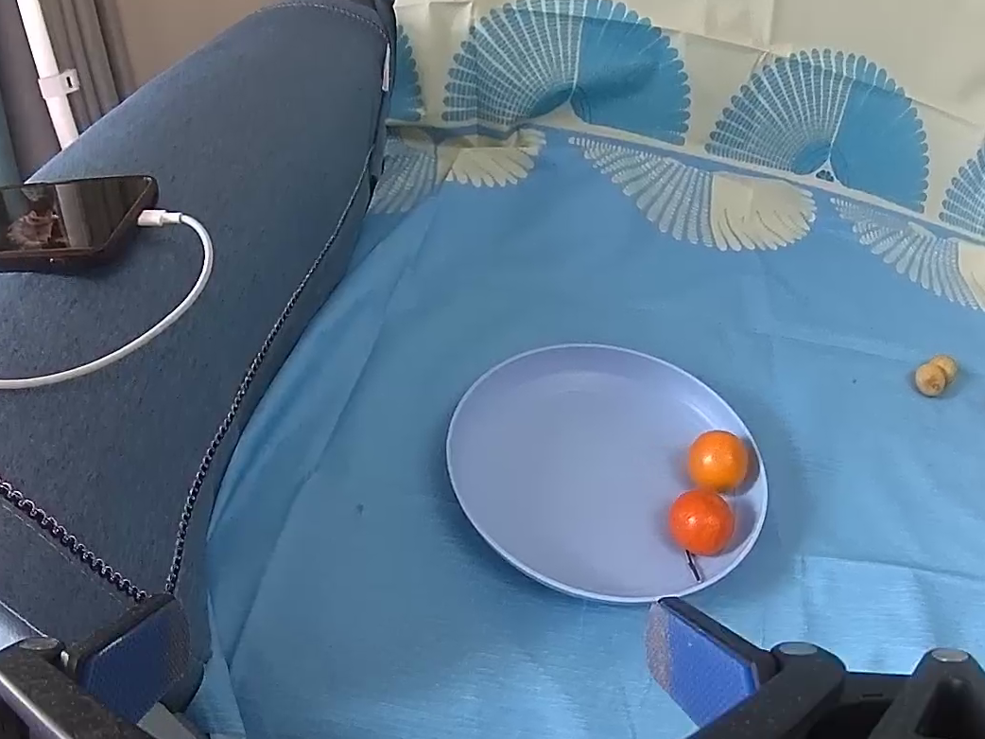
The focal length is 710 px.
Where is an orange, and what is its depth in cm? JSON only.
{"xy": [717, 460], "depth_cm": 38.3}
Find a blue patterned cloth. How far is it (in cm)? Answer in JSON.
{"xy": [774, 259], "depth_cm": 56.3}
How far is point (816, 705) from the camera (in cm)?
7.6
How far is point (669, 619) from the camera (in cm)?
12.4
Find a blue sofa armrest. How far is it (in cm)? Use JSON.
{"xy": [55, 502], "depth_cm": 26.1}
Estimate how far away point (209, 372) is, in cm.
37.7
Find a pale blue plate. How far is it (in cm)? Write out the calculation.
Pixel: (570, 443)
Opposite edges: (450, 422), (761, 525)
Apparent size = √((761 − 450)² + (525 − 422)²) = 328 px
True size ≈ 19.2 cm
Distance = focal length × true size ÷ apparent size = 710 × 19.2 ÷ 328 = 41.6 cm
